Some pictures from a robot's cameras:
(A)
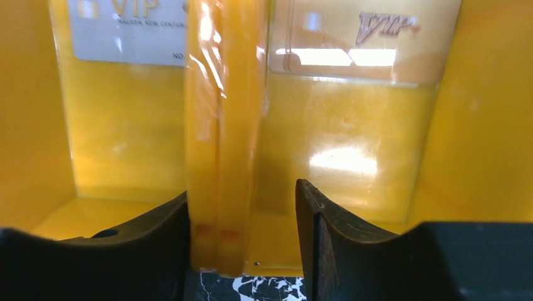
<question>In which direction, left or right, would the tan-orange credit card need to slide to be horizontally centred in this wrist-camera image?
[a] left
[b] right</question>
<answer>[a] left</answer>
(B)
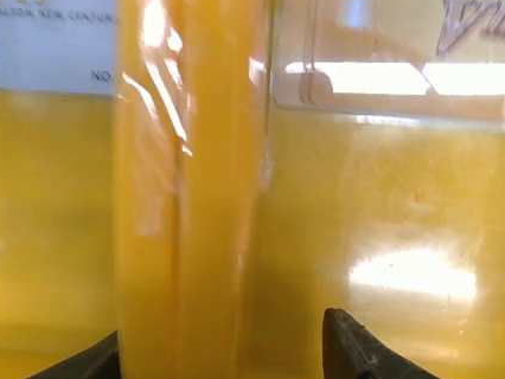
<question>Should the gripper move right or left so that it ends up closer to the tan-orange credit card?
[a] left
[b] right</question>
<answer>[b] right</answer>
